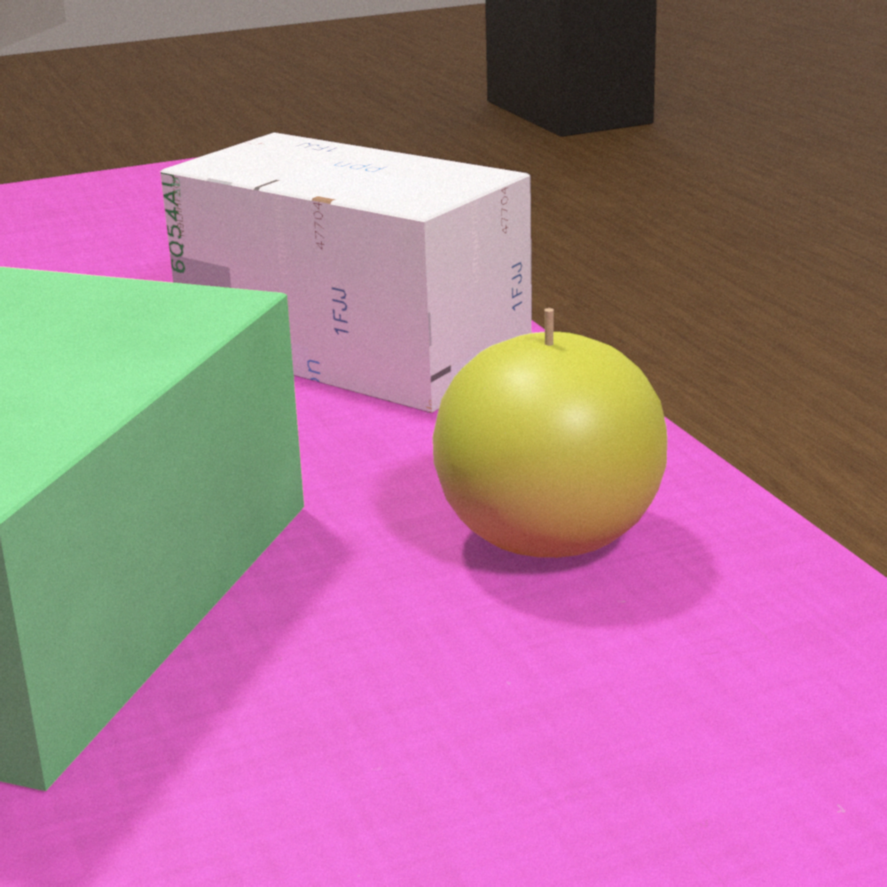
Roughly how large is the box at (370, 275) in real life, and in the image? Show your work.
Actual span: about 14.0 cm
Edges: (169, 243), (530, 301)
Apparent span = sqrt((530 - 169)^2 + (301 - 243)^2) = 366 px
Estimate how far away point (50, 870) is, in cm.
33.4
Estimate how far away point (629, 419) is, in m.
0.419
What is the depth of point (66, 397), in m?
0.386
